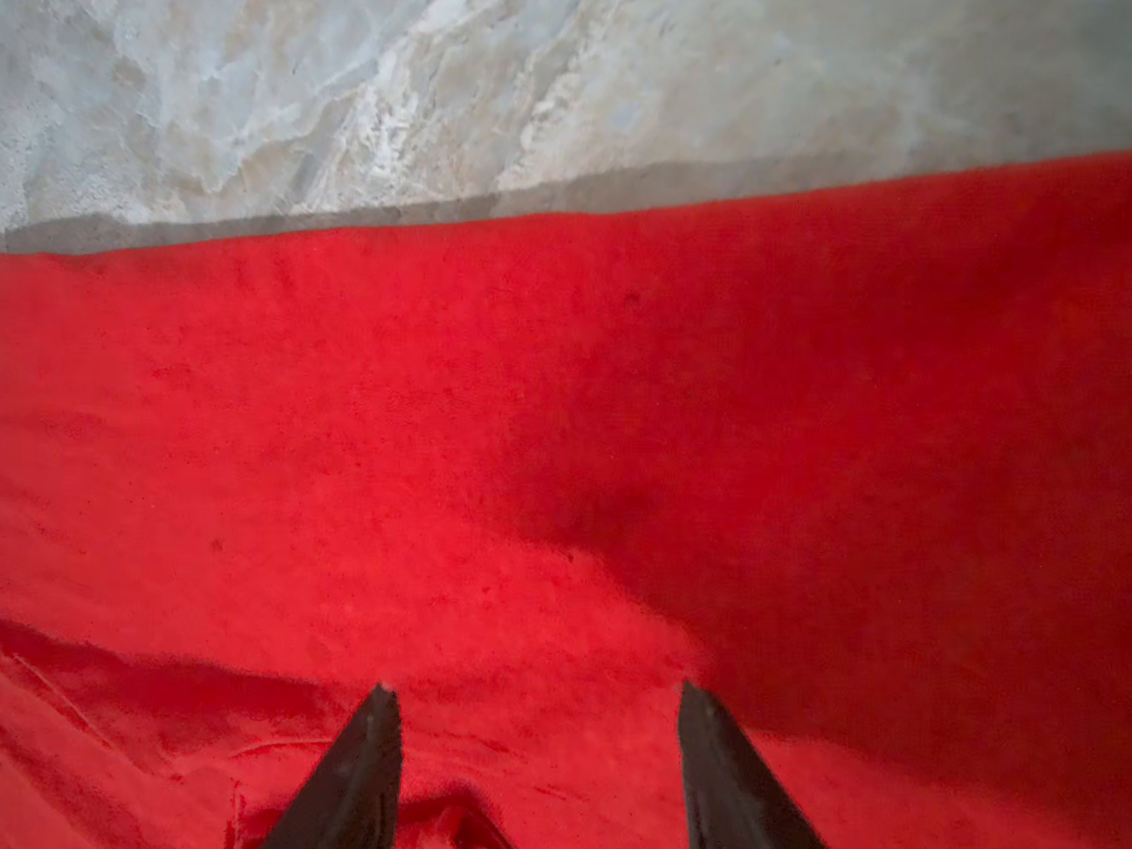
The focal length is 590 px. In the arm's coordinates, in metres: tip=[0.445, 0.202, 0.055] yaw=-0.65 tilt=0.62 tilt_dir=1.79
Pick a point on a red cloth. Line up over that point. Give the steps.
Red cloth: at (949, 463)
Where the gripper would land: (607, 628)
Offset right in the picture: about 0.057 m
Offset up in the picture: about 0.039 m
Picture right, in the arm's axes = (cos(yaw), sin(yaw)) = (cos(-0.65), sin(-0.65)) = (0.796, -0.605)
Picture up, in the arm's axes = (-sin(yaw), cos(yaw)) = (0.605, 0.796)
Move = offset right * picture right + offset up * picture up = 0.057 * (0.796, -0.605) + 0.039 * (0.605, 0.796) = (0.069, -0.003) m
Goal = tip + move = (0.445, 0.202) + (0.069, -0.003) = (0.514, 0.199) m
Distance to move = sqrt(0.069^2 + (-0.003)^2) = 0.069 m
Lined up before the move (within 0.02 m)? 0.069 >= 0.02, so no
